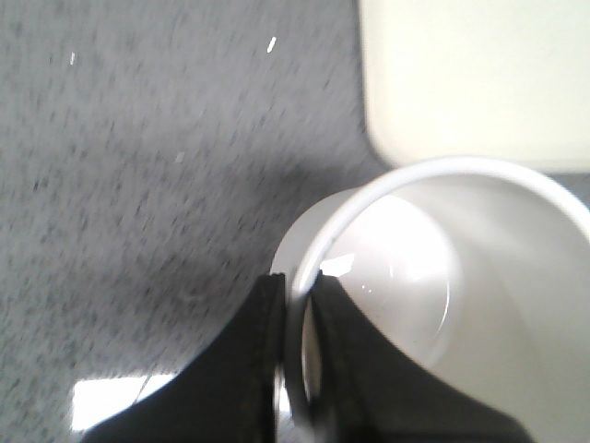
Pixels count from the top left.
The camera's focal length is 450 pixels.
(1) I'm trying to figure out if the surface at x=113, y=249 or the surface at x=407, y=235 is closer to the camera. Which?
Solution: The surface at x=407, y=235
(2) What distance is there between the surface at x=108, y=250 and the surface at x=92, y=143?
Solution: 60 mm
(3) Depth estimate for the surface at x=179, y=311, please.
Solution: 244 mm
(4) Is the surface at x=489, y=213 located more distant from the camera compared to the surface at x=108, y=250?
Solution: No
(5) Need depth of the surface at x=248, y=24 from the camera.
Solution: 279 mm
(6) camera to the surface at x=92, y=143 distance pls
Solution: 253 mm
